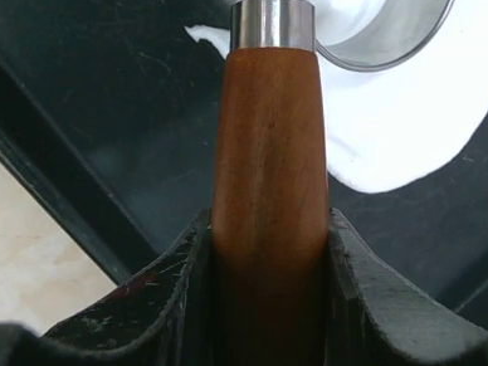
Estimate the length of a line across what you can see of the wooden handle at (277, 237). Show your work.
Actual size ≈ 2.4 cm
Endpoints: (213, 237), (327, 237)
Size in the image = 327 - 213 = 114 px
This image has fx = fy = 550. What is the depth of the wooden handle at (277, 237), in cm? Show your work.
Depth = focal length × actual size / size in the image = 550 × 2.4 / 114 = 11.6 cm
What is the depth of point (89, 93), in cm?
18.3
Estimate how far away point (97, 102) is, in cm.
18.5
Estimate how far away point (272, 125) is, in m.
0.111
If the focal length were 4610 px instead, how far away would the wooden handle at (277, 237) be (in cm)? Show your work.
Depth = focal length × actual size / size in the image = 4610 × 2.4 / 114 = 97.1 cm
